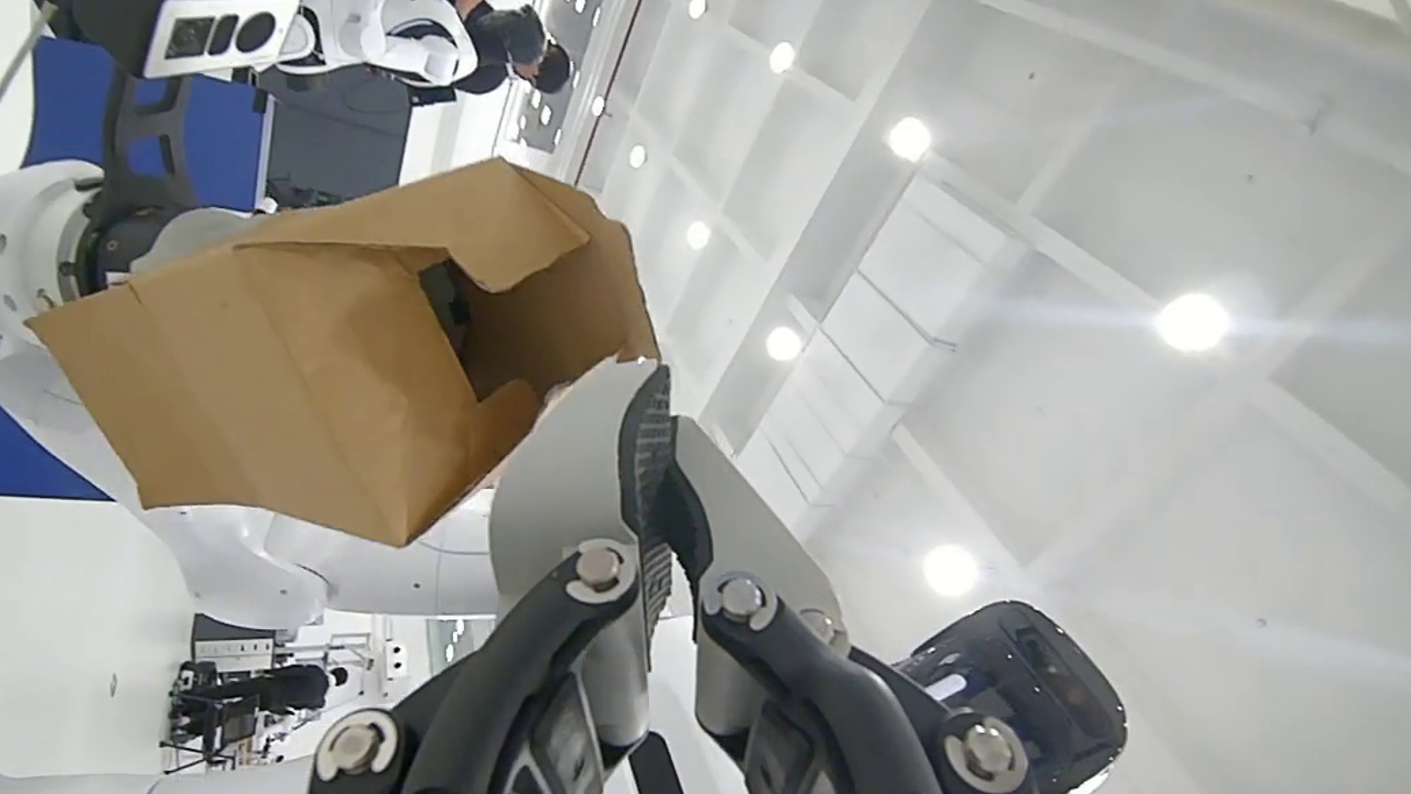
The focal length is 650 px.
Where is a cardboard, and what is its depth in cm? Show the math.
Location: (285, 368)
Edges: (298, 211), (436, 520)
Size in the image = √((436 - 298)² + (520 - 211)²) = 338 px
Physical size ≈ 8.0 cm
Depth = focal length · physical size / size in the image = 650 · 8.0 / 338 = 15.4 cm
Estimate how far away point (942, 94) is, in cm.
675.1
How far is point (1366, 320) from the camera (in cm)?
446.9
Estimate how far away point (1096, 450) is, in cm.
590.3
